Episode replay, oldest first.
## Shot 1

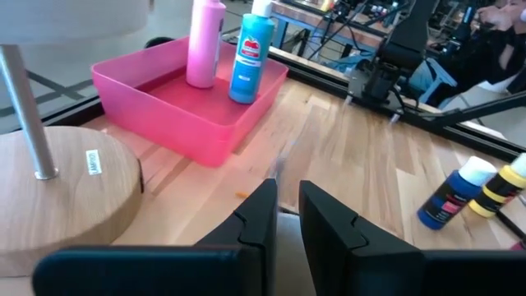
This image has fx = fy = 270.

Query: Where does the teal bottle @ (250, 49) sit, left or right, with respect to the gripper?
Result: Left
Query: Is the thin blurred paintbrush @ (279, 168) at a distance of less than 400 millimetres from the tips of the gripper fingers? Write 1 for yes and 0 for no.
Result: 1
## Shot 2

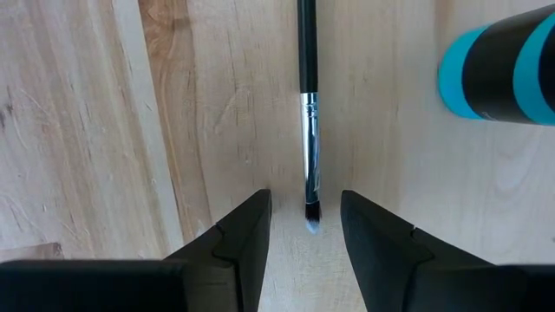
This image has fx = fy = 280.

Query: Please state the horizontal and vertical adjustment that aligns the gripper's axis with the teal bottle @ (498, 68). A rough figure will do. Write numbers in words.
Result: Fifty-four millimetres to the right; fifty-two millimetres up
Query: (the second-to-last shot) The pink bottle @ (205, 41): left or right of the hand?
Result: Left
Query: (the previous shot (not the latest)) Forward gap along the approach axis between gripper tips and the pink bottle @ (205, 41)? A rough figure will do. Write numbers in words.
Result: Three hundred sixty-one millimetres
